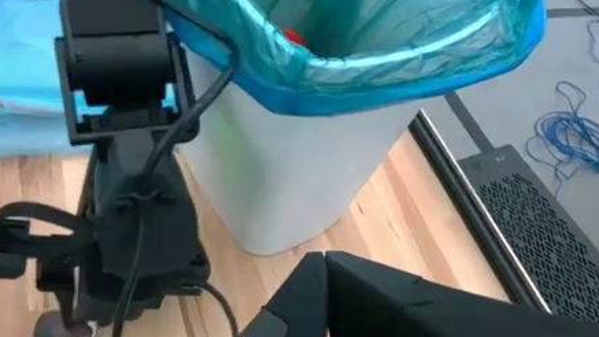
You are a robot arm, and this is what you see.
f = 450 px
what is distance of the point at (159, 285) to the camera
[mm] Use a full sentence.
Relative to the camera, the point at (159, 285) sits at a depth of 321 mm.
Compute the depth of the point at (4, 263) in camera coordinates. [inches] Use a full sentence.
The point at (4, 263) is at a depth of 12.1 in.
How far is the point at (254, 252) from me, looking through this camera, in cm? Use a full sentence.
Relative to the camera, the point at (254, 252) sits at a depth of 47.4 cm.
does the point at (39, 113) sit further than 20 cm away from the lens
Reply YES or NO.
YES
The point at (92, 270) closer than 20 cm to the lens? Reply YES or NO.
NO
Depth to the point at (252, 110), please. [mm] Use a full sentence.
The estimated depth of the point at (252, 110) from the camera is 318 mm.
